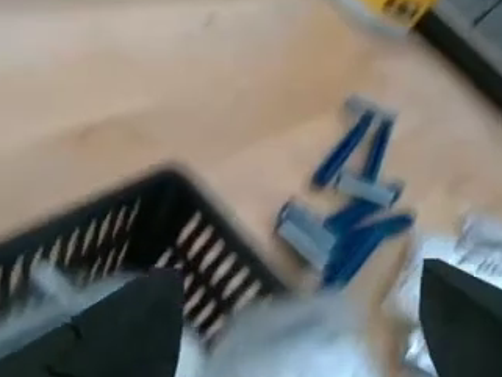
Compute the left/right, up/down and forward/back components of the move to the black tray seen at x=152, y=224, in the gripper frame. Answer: Left: 4.9 cm / down: 2.5 cm / forward: 8.4 cm
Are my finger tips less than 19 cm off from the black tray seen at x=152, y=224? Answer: Yes
